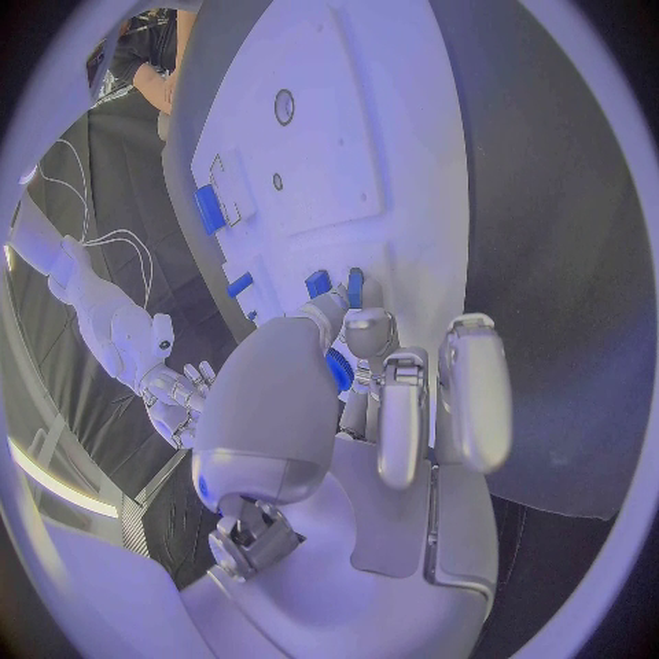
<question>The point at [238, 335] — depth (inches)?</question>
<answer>Around 25.2 in.</answer>
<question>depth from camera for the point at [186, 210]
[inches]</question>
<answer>Around 16.0 in.</answer>
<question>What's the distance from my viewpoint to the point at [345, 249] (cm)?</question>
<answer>Around 13.7 cm.</answer>
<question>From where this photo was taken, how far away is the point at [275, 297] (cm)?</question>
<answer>Around 25.5 cm.</answer>
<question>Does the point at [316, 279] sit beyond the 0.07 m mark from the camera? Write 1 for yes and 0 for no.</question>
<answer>1</answer>
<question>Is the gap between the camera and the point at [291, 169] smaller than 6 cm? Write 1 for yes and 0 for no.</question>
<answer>0</answer>
